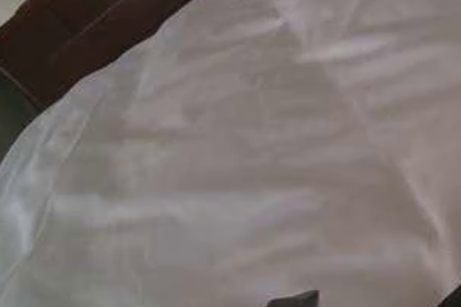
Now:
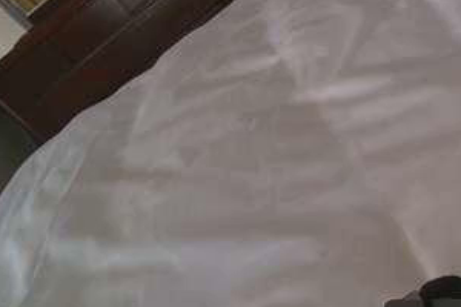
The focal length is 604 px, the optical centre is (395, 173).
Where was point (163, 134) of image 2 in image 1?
[167, 95]
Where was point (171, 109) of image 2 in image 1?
[175, 72]
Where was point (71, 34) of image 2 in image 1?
[72, 2]
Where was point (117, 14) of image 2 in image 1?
out of view
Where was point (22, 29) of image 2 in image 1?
out of view
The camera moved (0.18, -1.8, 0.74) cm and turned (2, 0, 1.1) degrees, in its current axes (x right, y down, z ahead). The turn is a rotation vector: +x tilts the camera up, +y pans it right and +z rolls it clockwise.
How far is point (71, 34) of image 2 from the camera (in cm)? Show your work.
Same point in image 1: (72, 2)
Lens distortion: small
With the camera's turn undone = (72, 2) rotated by (-2, 0, -1.1) degrees = (72, 31)
Shift in y = 31 - 34 = -3 px, too small to triangulate
Estimated depth ≈ 275.9 cm
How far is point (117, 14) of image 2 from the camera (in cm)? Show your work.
Same point in image 1: out of view, so can't triangulate
Estimated depth ≈ 277.9 cm
